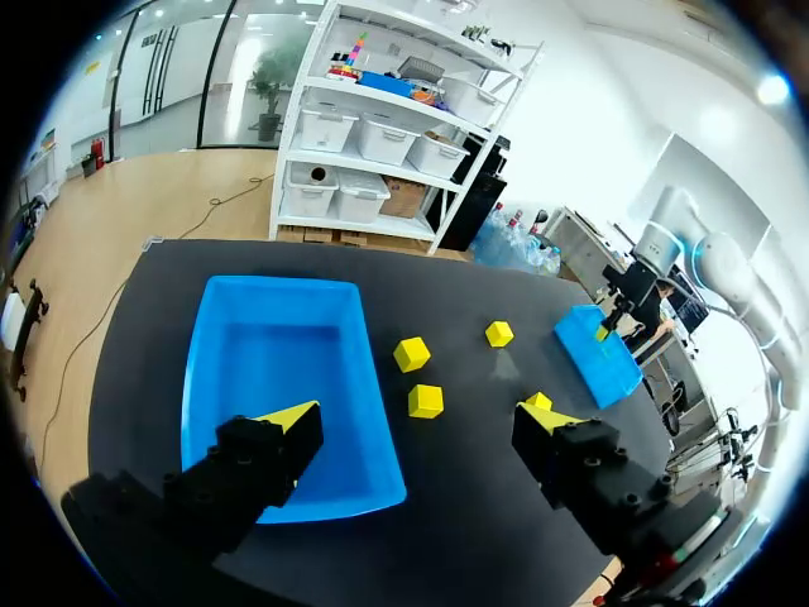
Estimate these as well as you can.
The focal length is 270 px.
| the yellow cubes width (cm) | 3.8 |
| camera depth of the yellow cubes (cm) | 28.1 |
